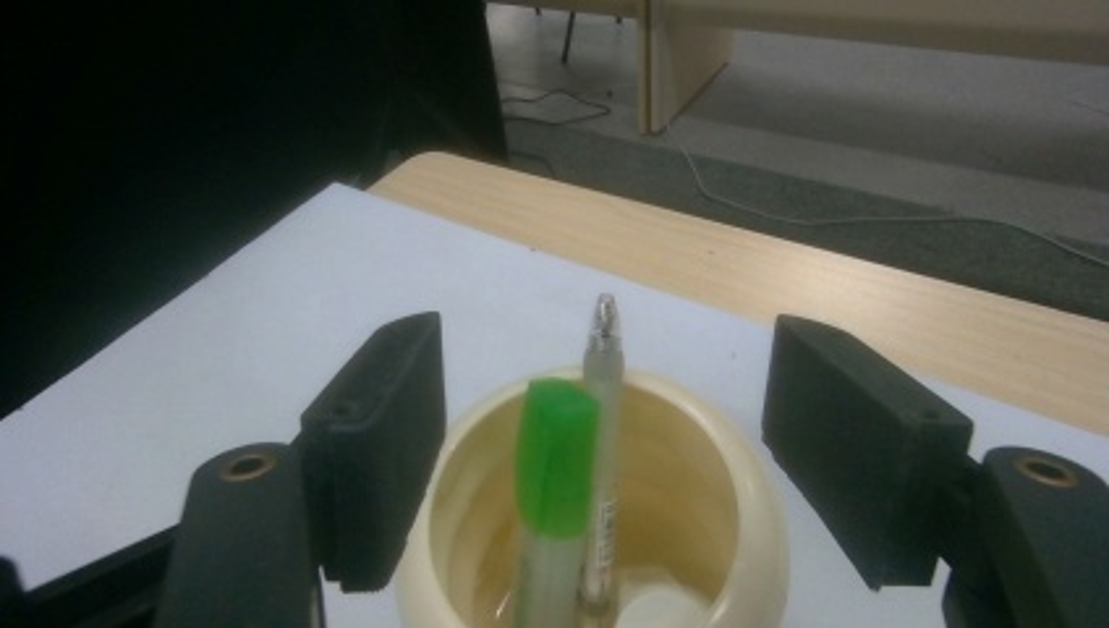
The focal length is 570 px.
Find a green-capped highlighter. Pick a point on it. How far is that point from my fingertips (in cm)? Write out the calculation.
Where the fingertips would meet: pixel (598, 358), depth ~ 11.2 cm
Green-capped highlighter: pixel (555, 440), depth ~ 14.6 cm
Forward = object depth - fingertip depth = 14.6 - 11.2 = 3.4 cm
Right of the fingertips ~ -0.8 cm
Down from the fingertips ~ 2.4 cm
Total distance = sqrt(forward**2 + right**2 + down**2) = sqrt(3.4**2 + (-0.8)**2 + 2.4**2) = 4.2 cm
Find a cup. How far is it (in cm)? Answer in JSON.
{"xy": [670, 490], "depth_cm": 17.9}
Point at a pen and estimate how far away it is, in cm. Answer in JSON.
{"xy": [602, 370], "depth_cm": 15.9}
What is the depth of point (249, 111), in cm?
93.2
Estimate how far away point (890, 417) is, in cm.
6.9
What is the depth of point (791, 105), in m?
1.745
